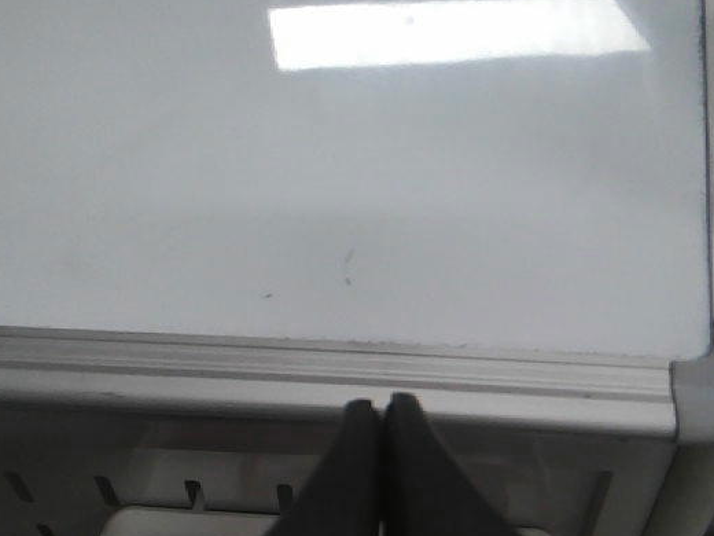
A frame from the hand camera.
The spot at column 352, row 485 or the spot at column 30, row 28: which one is farther away from the camera?
A: the spot at column 352, row 485
B: the spot at column 30, row 28
Answer: B
At what distance from the camera does the spot at column 127, row 175 appear?
A: 20.0 centimetres
B: 41.8 centimetres
C: 87.1 centimetres
D: 181.6 centimetres
Answer: A
Work out how far the spot at column 304, row 150 is from the camera's viewpoint.
A: 19.7 centimetres
B: 81.0 centimetres
C: 39.9 centimetres
D: 9.7 centimetres
Answer: A
Could you check which is nearer to the camera, the spot at column 352, row 432 or the spot at column 33, row 57?
A: the spot at column 352, row 432
B: the spot at column 33, row 57
Answer: A
Estimate the distance between the camera and the spot at column 148, row 25.
A: 20.7 centimetres
B: 10.7 centimetres
Answer: A
what's the real distance the spot at column 30, row 28 to the spot at column 352, row 485
A: 18.8 centimetres
B: 40.5 centimetres
Answer: A
Could you work out the distance between the spot at column 352, row 432 and the spot at column 33, row 57?
A: 17.1 centimetres
B: 30.4 centimetres
Answer: A
